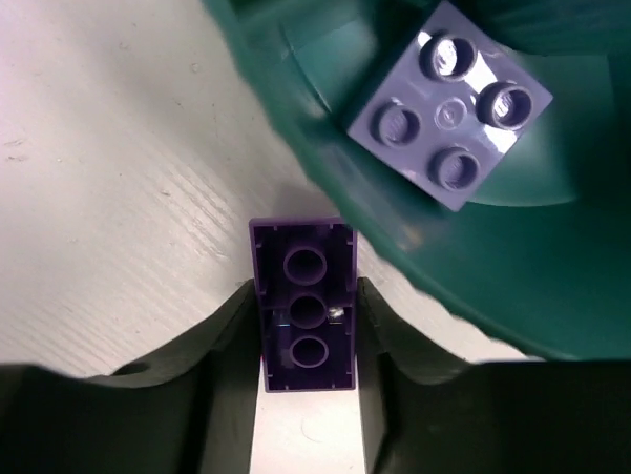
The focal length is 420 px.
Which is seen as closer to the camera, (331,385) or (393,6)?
(393,6)

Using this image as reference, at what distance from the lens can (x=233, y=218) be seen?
143 millimetres

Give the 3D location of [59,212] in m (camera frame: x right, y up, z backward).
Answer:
(-0.086, 0.008, -0.141)

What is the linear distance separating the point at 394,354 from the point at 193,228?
3.53 inches

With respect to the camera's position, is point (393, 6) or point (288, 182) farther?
point (288, 182)

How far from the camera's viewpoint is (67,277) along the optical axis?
150 mm

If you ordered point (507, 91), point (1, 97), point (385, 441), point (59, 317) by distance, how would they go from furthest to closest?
point (59, 317)
point (1, 97)
point (507, 91)
point (385, 441)

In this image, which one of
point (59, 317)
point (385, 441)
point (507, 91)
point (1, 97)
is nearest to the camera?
point (385, 441)

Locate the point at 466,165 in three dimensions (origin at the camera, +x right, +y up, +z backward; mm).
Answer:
(41, 20, -112)

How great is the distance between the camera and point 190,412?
64mm

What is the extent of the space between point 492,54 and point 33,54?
12.9cm

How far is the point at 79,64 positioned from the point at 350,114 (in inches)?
3.21

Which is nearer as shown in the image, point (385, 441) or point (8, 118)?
point (385, 441)

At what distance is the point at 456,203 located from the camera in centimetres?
11.5

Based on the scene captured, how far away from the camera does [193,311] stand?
0.157m

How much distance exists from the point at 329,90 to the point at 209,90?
0.120 feet

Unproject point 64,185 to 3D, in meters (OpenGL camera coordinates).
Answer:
(-0.082, 0.017, -0.137)

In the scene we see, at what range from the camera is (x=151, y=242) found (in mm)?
145

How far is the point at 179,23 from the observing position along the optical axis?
0.391 ft

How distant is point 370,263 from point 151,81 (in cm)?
9.3

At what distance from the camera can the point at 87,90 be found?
126 millimetres

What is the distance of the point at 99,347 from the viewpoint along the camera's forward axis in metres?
0.162
